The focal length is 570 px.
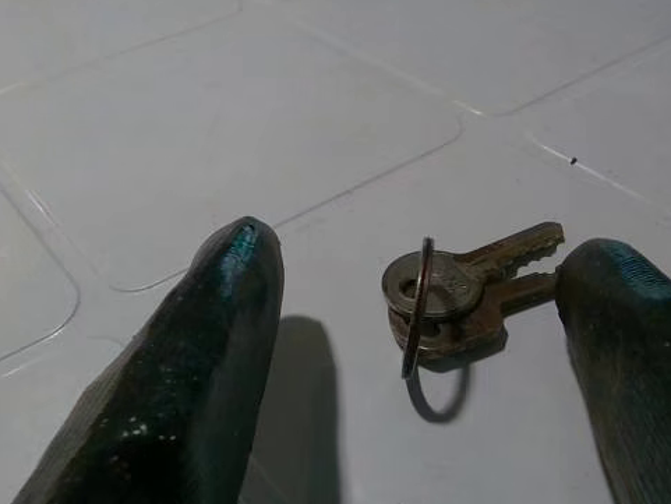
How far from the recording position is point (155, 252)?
0.138 m

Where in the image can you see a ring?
(426, 286)

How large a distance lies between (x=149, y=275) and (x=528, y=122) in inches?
4.43

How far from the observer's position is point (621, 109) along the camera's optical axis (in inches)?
6.47

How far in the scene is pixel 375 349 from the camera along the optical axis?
0.371 feet

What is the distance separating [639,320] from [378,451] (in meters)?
0.050

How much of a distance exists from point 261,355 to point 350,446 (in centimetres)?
2.4

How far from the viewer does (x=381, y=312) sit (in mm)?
119

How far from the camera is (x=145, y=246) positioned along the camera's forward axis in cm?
13.9

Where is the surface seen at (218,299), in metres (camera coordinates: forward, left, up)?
(0.076, 0.015, -0.006)

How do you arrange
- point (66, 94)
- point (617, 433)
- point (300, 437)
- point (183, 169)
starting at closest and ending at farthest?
1. point (617, 433)
2. point (300, 437)
3. point (183, 169)
4. point (66, 94)

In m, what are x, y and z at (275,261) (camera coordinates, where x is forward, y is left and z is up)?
(0.104, 0.011, -0.002)

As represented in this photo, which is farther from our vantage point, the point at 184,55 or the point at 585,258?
the point at 184,55

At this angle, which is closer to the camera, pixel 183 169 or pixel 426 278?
pixel 426 278

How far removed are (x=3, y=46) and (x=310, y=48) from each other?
0.389 ft

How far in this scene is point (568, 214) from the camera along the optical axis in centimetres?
13.5

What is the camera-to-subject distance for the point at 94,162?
166mm

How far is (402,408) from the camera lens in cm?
10.4
